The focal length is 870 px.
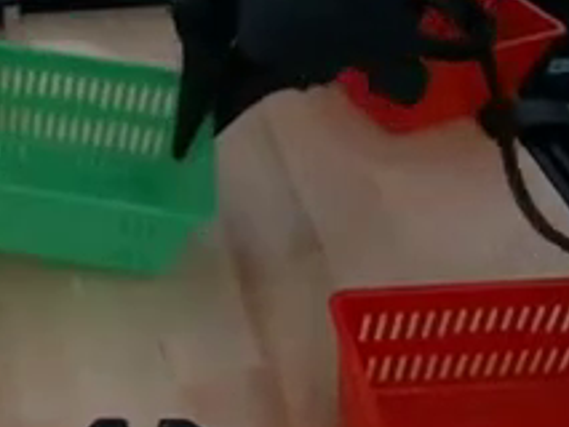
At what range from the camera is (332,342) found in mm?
441

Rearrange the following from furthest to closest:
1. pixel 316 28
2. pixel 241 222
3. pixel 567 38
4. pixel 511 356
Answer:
pixel 567 38 > pixel 241 222 > pixel 511 356 > pixel 316 28

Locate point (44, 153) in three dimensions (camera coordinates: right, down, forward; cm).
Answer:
(-14.3, -3.7, 50.9)

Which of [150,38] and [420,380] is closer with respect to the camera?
[420,380]

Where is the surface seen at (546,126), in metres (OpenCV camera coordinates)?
(0.158, -0.052, 0.603)

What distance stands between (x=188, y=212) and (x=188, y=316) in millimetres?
62

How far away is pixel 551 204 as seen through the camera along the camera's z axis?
0.551 meters

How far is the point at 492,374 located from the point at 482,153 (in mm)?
194

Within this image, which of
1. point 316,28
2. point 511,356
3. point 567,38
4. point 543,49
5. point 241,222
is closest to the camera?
point 316,28

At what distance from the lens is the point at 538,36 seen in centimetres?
59.3

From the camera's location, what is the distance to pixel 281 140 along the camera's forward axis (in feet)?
1.860

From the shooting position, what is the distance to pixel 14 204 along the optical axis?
16.57 inches

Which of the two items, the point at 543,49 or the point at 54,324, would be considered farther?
the point at 543,49

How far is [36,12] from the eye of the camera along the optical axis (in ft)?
2.127

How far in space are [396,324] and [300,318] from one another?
7.0cm

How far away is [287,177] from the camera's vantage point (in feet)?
1.766

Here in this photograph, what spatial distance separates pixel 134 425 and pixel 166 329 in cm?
6.2

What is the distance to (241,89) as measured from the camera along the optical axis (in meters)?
0.452

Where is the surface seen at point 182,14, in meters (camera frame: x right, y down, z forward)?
(-0.050, -0.095, 0.426)

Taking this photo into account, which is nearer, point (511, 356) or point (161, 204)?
point (511, 356)

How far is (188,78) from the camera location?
1.458ft

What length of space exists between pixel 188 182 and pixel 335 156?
0.116 meters

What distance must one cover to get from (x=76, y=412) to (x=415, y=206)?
24.3cm
